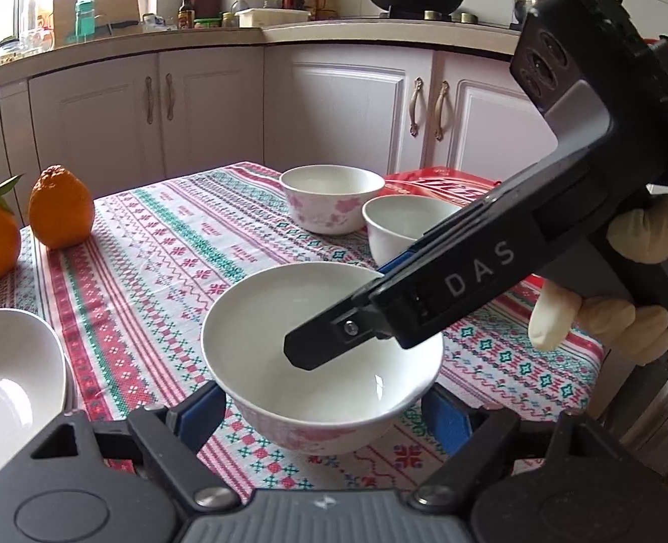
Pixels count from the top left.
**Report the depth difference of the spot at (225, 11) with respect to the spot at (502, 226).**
1132 millimeters

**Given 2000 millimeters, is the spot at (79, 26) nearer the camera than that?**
yep

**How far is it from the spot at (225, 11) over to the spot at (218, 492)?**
1667 millimeters

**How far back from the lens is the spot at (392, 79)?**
833 millimeters

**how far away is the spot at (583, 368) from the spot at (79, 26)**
1476 millimeters

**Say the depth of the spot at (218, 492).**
57 millimeters

